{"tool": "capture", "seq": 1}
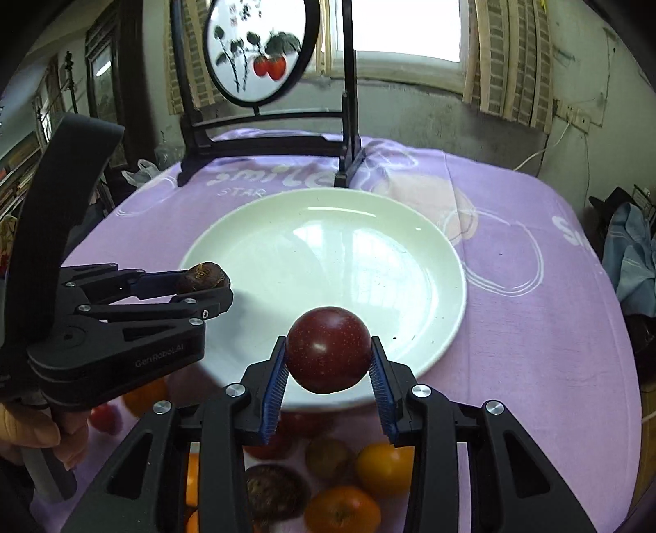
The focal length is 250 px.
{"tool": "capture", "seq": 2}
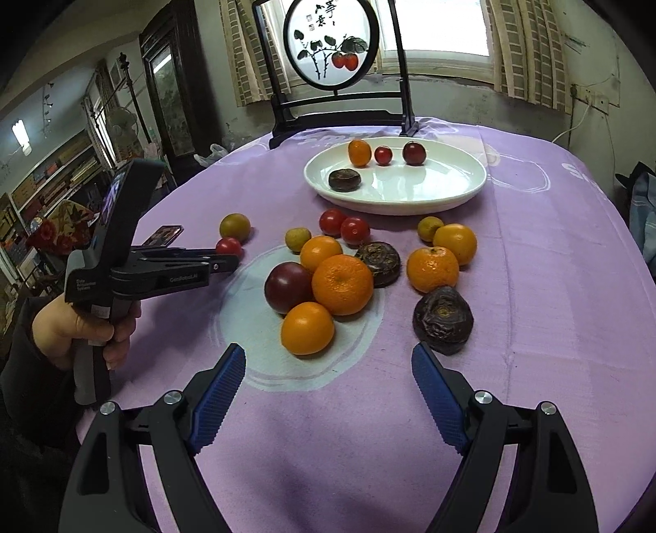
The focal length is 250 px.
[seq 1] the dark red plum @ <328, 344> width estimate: 3.6 centimeters
